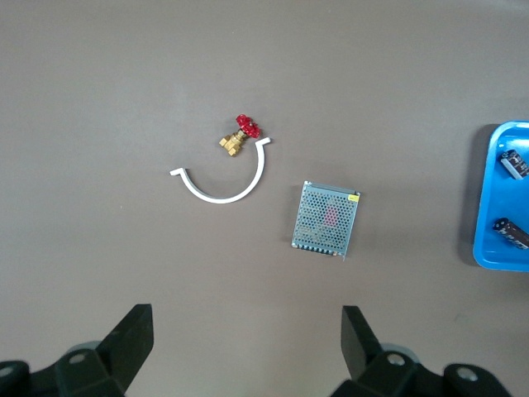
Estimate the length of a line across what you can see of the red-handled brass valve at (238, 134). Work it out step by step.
Real span ≈ 7.2 cm
Endpoints: (224, 148), (253, 121)
Apparent span = √((253 - 224)² + (148 - 121)²) = 40 px
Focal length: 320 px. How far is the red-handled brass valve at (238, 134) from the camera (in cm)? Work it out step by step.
Distance = focal length · real span / apparent span = 320 · 7.2 / 40 = 57.6 cm
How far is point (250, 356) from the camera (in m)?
0.67
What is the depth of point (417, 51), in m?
0.56
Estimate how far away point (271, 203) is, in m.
0.62
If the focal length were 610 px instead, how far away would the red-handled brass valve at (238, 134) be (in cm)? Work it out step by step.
Distance = focal length · real span / apparent span = 610 · 7.2 / 40 = 109.8 cm
